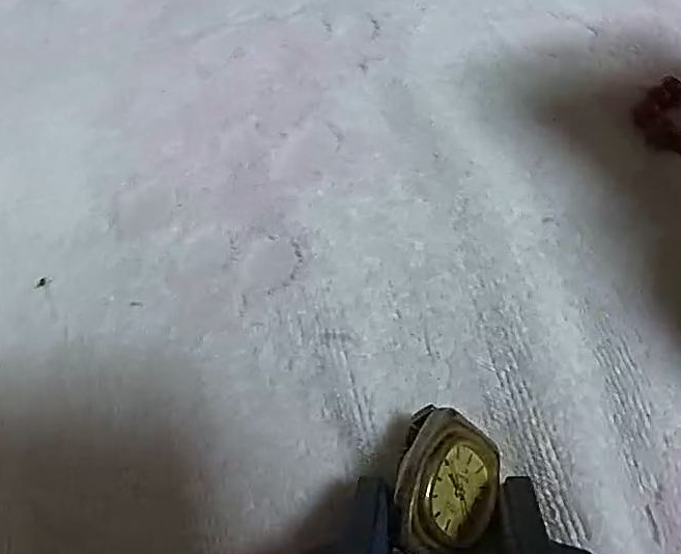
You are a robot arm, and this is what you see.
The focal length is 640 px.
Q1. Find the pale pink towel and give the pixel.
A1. column 228, row 88

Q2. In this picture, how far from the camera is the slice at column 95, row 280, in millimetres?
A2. I can't answer that: there isn't a slice in the photo.

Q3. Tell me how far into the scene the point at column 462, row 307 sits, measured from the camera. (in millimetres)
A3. 143 mm from the camera.

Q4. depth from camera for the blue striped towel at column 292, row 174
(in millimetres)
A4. There isn't a blue striped towel in this view.

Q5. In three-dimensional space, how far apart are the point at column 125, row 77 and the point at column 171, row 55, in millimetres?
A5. Estimated: 18 mm.

